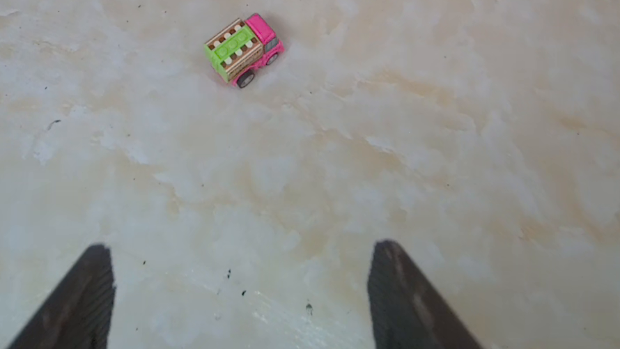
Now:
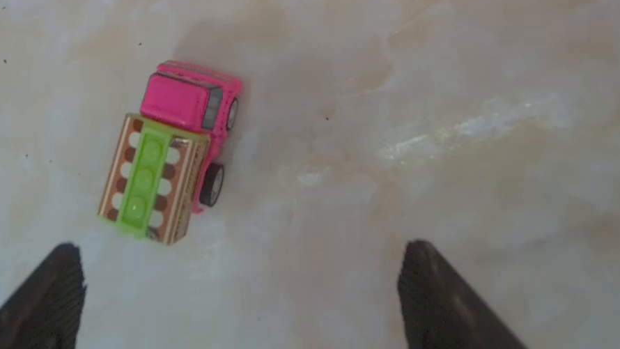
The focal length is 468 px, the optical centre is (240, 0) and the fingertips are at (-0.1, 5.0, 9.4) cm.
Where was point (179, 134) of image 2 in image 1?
[256, 39]
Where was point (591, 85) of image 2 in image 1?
[432, 160]
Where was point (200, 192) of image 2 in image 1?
[240, 75]
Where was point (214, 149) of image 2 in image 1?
[259, 62]
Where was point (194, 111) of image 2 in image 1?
[265, 37]
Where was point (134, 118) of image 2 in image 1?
[240, 21]
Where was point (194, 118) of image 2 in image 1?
[264, 39]
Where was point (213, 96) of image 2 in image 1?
[274, 40]
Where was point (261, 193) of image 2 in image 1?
[261, 100]
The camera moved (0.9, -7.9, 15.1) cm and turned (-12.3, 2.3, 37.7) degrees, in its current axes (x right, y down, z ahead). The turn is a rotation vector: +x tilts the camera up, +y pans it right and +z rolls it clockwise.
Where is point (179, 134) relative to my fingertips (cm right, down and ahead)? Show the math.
In image 1: (256, 39)
Lens distortion: small
Corrected for the turn = (256, 39) rotated by (12.3, -2.3, -37.7) degrees = (227, -67)
Parallax in y = -67 - 134 = -201 px
Pixels from centre = -67 - 0 = -67 px
Depth = (focal length * move down - pixels from centre * move ahead) / parallax = (468 * (-7.9) - (-67) * 15.1) / (-201) = (-3697.2 - (-1011.7)) / (-201) = -2685.5 / (-201) = 13.4 cm
Right of the camera: about -1.7 cm
Down from the camera: about 3.6 cm
Offset = (right, down, depth) - fingertips = (-1.7, 3.6, 13.4) - (-0.1, 5.0, 9.4) = (-1.6, -1.4, 4.0) cm
Between the fingers? no
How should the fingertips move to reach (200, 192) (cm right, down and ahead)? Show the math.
In image 1: (240, 75)
Lens distortion: small
Corrected for the turn = (240, 75) rotated by (12.3, -2.3, -37.7) degrees = (236, -29)
Parallax in y = -29 - 192 = -221 px
Pixels from centre = -29 - 0 = -29 px
Depth = (focal length * move down - pixels from centre * move ahead) / parallax = (468 * (-7.9) - (-29) * 15.1) / (-221) = (-3697.2 - (-437.9)) / (-221) = -3259.3 / (-221) = 14.7 cm
Right of the camera: about -1.3 cm
Down from the camera: about 5.7 cm
Offset = (right, down, depth) - fingertips = (-1.3, 5.7, 14.7) - (-0.1, 5.0, 9.4) = (-1.2, 0.7, 5.3) cm
Between the fingers? no
